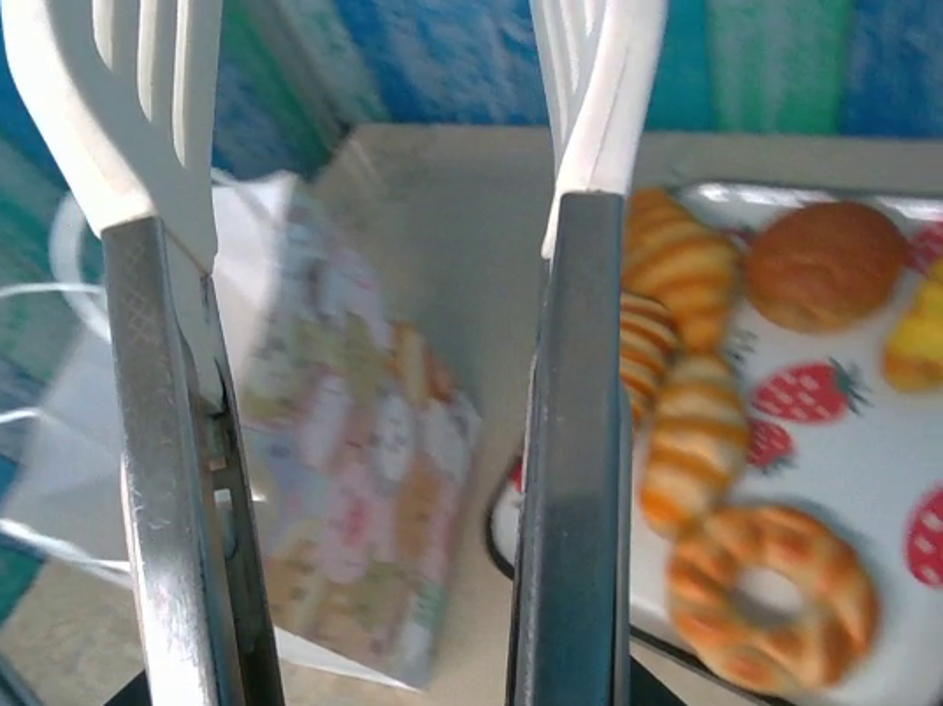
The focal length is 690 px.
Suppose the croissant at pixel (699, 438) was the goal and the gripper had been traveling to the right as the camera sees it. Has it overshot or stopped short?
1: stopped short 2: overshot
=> 1: stopped short
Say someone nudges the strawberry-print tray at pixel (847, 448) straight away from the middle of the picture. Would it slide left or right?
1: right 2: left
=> 1: right
